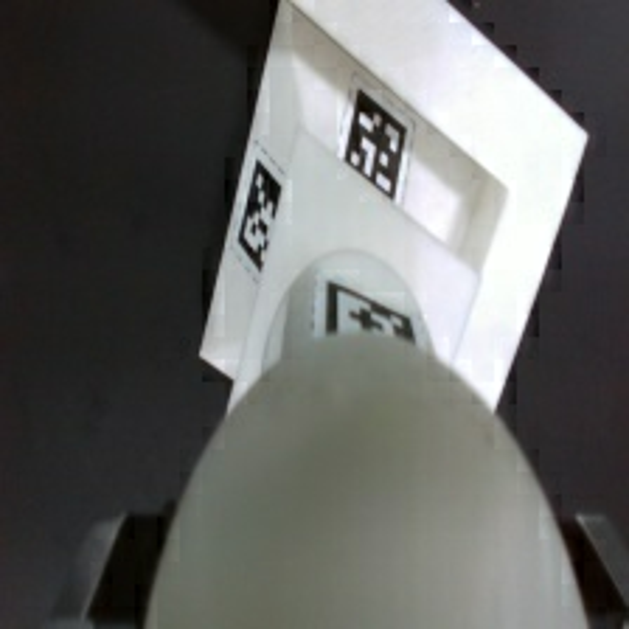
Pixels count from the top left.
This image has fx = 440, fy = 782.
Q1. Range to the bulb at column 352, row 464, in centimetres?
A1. 6.7 cm.

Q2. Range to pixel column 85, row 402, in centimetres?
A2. 19.8 cm.

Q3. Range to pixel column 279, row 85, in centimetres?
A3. 16.5 cm.

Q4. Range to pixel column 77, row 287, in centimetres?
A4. 18.9 cm.

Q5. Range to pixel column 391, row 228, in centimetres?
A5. 12.4 cm.

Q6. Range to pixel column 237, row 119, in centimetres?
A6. 17.8 cm.

